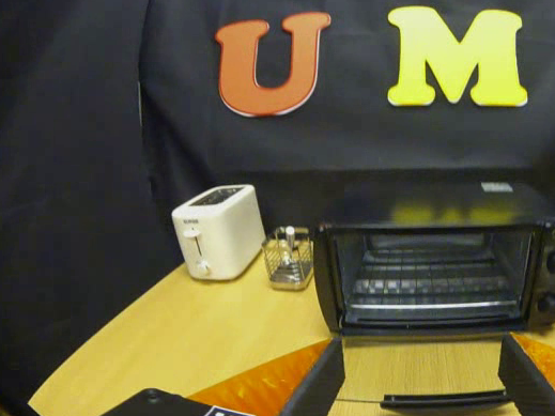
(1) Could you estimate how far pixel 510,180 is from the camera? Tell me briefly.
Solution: Measured from the camera, pixel 510,180 is 25.7 in away.
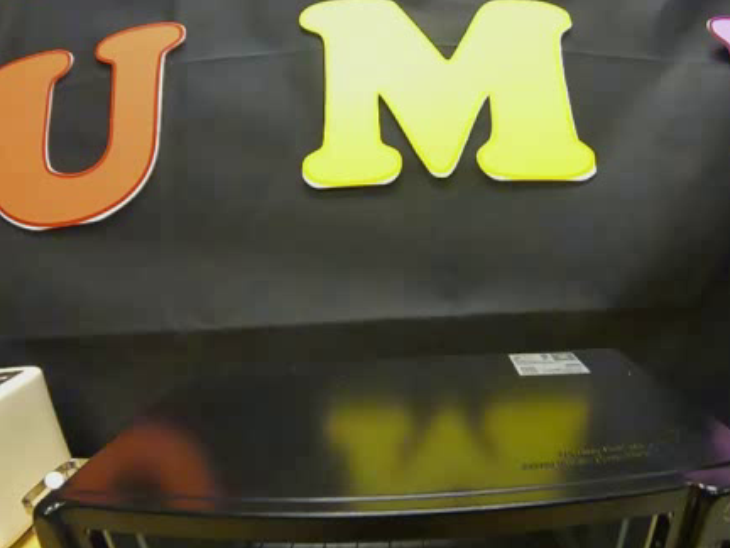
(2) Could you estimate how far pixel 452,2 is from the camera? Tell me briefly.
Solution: Measured from the camera, pixel 452,2 is 24.2 in away.
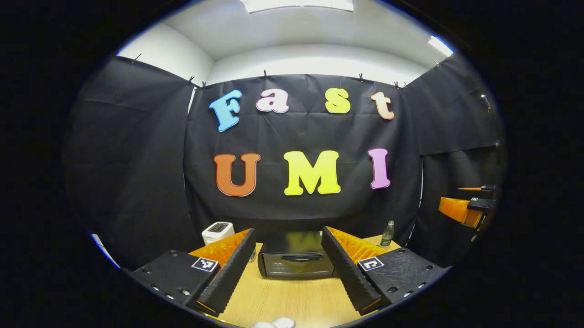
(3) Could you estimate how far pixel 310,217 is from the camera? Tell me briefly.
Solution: Measured from the camera, pixel 310,217 is 31.9 in away.
